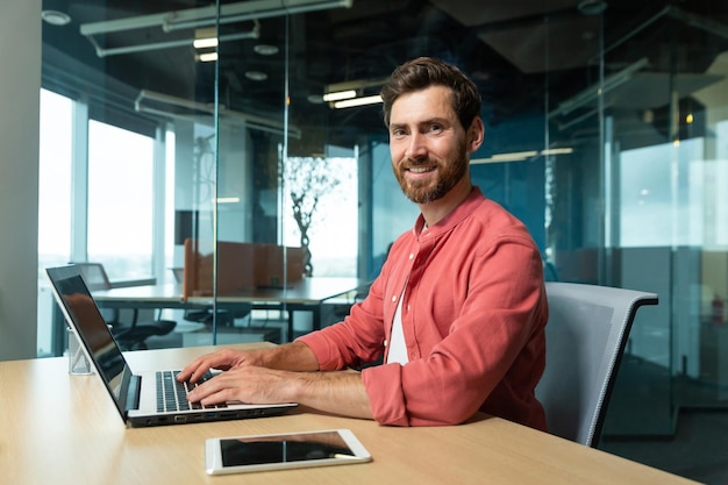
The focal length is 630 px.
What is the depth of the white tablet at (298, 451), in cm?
78.9
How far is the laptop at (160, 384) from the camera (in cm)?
100.2
